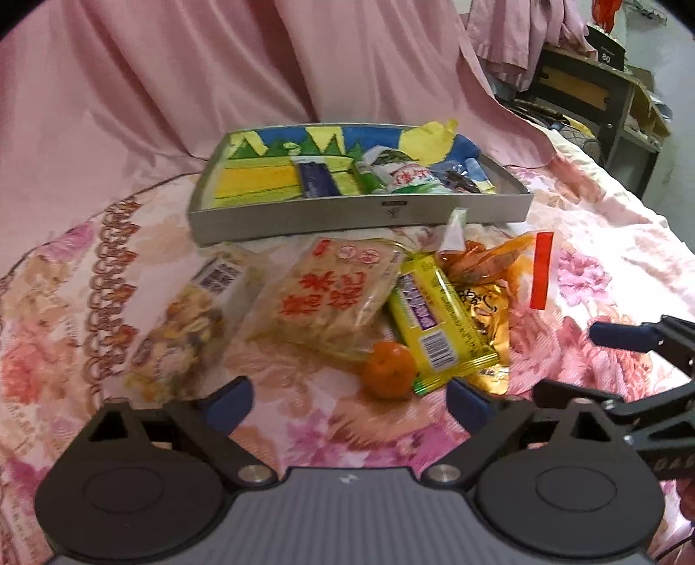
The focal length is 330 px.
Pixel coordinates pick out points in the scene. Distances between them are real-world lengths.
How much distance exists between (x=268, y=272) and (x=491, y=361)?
0.176 m

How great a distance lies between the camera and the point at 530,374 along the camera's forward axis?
201 mm

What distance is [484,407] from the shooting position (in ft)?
0.333

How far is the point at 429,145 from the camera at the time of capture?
0.451 metres

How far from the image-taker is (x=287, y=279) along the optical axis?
0.224 metres

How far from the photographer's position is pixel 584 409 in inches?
2.93

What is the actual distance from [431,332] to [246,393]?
129mm

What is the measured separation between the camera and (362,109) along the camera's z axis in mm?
457

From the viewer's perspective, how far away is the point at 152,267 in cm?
24.5

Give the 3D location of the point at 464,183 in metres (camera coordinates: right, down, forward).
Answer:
(0.141, -0.145, 0.359)

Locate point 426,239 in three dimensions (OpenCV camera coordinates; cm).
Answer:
(7.3, -5.9, 29.4)

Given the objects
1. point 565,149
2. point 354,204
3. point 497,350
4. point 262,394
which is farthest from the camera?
point 565,149

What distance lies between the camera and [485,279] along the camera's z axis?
0.245 meters

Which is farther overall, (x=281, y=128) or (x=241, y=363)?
(x=281, y=128)

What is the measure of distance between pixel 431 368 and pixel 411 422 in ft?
0.121

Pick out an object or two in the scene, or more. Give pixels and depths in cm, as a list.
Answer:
- bed (608, 226): 36.1 cm
- orange (388, 369): 17.9 cm

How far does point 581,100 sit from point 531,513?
0.988 meters

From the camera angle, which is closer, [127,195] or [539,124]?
[127,195]
